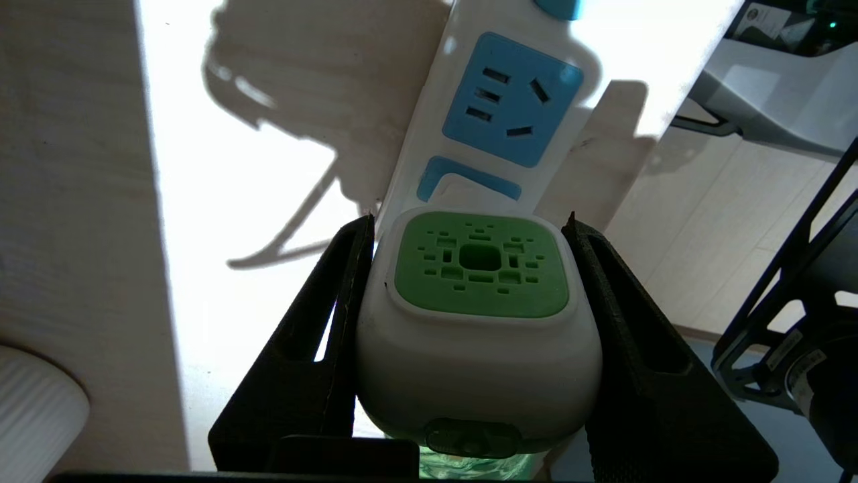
How wide does the hand have to open to take the free blue socket at pixel [512, 101]?

4.1 centimetres

Tell me the distance between the camera and the white mug at pixel [34, 402].

25.8 centimetres

